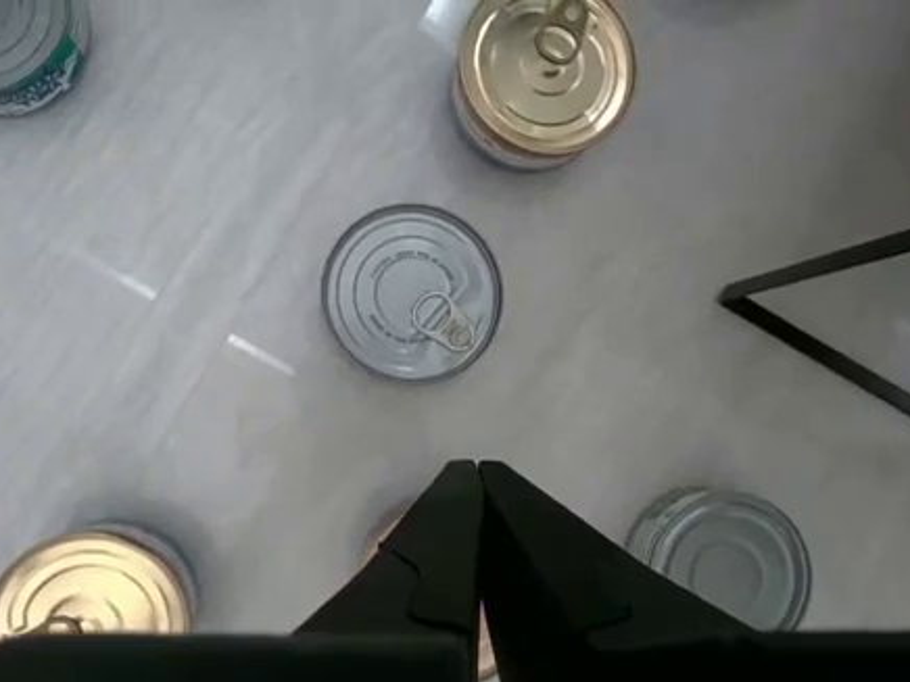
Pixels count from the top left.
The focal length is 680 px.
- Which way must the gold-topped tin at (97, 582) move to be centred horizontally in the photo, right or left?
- Right.
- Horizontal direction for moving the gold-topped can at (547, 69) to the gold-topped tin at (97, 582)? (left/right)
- Left.
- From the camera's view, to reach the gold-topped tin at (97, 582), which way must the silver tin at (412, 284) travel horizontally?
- Left.
